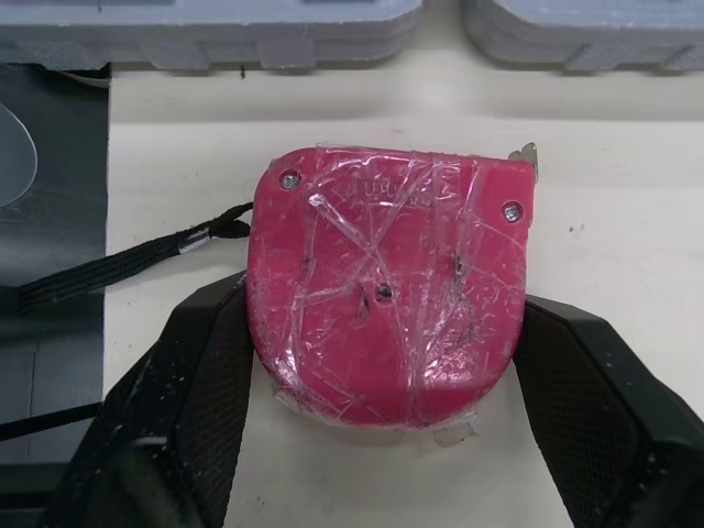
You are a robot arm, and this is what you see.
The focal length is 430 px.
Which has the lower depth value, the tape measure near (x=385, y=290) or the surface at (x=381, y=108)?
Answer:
the tape measure near (x=385, y=290)
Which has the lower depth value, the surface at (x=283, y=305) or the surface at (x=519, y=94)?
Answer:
the surface at (x=283, y=305)
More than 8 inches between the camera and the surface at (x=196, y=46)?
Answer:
no
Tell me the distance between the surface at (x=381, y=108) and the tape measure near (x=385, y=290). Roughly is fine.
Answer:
2 inches
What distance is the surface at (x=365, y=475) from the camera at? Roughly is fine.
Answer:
4 inches
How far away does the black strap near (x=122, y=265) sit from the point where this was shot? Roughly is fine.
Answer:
4 inches
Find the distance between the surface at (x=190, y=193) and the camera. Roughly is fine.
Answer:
4 inches
